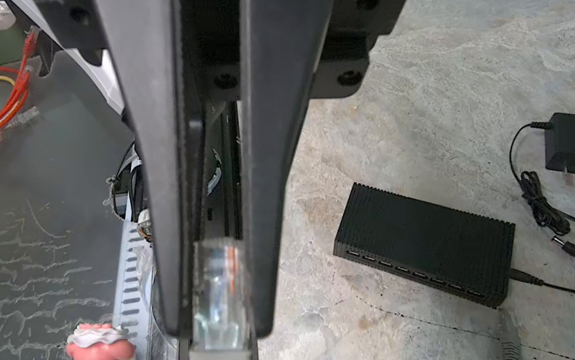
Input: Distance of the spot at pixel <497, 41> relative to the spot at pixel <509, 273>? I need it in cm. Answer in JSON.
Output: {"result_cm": 31}
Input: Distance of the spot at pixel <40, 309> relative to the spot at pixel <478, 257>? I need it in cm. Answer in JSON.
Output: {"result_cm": 42}
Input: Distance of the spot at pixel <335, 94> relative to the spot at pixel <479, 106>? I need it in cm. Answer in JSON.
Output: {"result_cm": 40}
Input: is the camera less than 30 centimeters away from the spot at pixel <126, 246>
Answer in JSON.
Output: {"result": false}
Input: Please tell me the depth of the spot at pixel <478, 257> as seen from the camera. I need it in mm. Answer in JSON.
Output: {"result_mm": 361}
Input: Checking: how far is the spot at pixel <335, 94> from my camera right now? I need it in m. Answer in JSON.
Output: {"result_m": 0.14}
